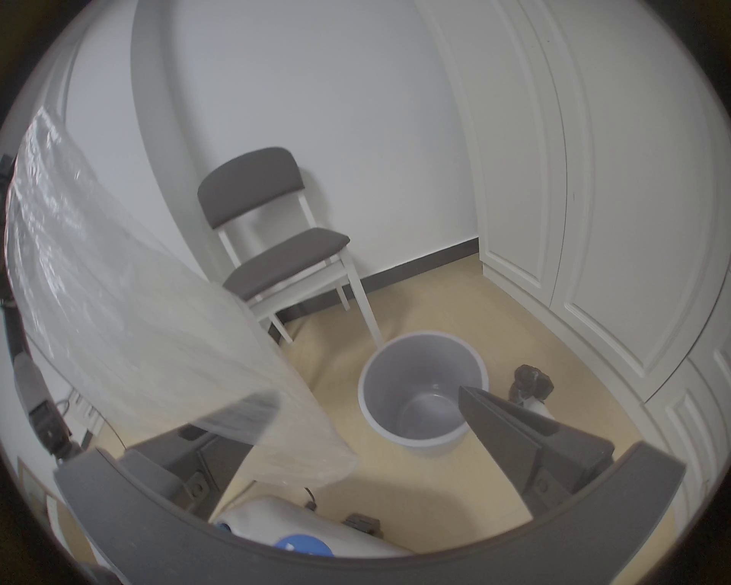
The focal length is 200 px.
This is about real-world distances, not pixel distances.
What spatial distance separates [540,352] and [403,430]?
18.58 inches

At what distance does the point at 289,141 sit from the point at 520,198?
2.822 ft

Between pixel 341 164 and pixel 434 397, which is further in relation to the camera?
pixel 341 164

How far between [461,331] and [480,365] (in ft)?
1.277

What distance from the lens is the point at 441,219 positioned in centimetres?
91.1

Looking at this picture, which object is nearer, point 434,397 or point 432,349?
point 432,349

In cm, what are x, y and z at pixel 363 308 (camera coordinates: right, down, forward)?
(-0.4, 4.5, 56.6)

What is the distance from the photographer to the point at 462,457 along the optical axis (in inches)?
13.40

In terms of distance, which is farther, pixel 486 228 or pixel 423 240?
pixel 423 240

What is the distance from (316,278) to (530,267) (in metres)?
0.651

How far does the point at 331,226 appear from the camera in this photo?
86.3cm

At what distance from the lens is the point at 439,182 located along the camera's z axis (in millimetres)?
817

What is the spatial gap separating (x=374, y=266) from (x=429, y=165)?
55.3 cm

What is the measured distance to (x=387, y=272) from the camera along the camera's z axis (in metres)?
1.015

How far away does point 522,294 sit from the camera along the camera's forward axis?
1.978 feet

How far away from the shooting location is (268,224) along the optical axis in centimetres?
80.3

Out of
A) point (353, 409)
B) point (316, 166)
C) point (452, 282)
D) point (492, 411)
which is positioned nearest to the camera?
point (492, 411)

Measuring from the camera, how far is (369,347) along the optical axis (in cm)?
73.2

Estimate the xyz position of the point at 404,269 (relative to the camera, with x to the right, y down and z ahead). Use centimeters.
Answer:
(21.1, -12.4, 102.1)

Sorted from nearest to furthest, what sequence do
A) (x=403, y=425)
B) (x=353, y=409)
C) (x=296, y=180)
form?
(x=403, y=425)
(x=353, y=409)
(x=296, y=180)

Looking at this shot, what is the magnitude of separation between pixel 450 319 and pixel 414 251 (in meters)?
0.422

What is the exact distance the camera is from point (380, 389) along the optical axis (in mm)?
396

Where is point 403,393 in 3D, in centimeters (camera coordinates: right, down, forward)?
(9.9, 26.1, 47.1)
